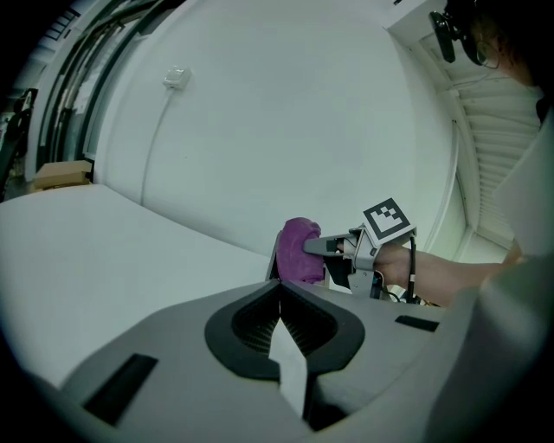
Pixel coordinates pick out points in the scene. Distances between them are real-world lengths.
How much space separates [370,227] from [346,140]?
1.566 ft

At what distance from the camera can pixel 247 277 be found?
291mm

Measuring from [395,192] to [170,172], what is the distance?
106.1 centimetres

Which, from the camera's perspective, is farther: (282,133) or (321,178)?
(321,178)

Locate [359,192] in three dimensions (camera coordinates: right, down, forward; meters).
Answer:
(0.370, -0.128, 0.532)

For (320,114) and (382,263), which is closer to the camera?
(382,263)

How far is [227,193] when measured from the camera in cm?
44.4

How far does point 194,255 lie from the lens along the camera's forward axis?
0.28 metres

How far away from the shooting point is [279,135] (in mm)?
416

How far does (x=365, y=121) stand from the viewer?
1.443ft

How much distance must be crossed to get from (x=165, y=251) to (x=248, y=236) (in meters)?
0.29

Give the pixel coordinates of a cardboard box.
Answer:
[61, 174]

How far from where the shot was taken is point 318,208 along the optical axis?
520 millimetres

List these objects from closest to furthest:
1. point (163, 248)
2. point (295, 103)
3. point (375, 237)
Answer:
1. point (375, 237)
2. point (163, 248)
3. point (295, 103)

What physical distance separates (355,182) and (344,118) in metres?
0.28

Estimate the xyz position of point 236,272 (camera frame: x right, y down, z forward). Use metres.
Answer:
(-0.100, 0.124, 0.294)

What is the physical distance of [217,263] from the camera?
0.30 m

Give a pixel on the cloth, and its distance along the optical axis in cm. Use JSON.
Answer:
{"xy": [299, 252], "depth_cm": 26.6}

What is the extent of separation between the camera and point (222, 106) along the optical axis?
0.35m
